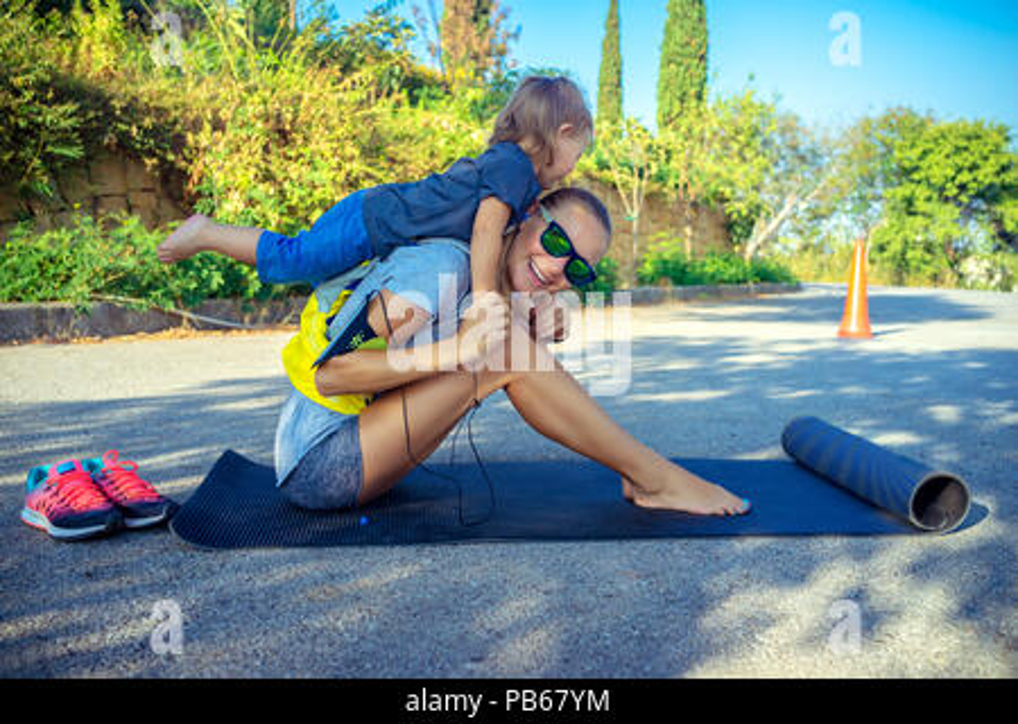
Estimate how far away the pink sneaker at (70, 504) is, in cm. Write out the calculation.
Opposite edges: (20, 513), (119, 513)
Physical size parallel to the image plane ~ 28.6 cm
Size in the image = 119 - 20 = 99 px
Focal length ~ 740 px
Distance = focal length * physical size / size in the image = 740 * 28.6 / 99 = 213.8 cm
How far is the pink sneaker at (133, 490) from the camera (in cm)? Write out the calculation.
Opposite edges: (105, 452), (156, 525)
Physical size parallel to the image plane ~ 26.5 cm
Size in the image = sqrt((156 - 105)**2 + (525 - 452)**2) = 89 px
Distance = focal length * physical size / size in the image = 740 * 26.5 / 89 = 220.3 cm
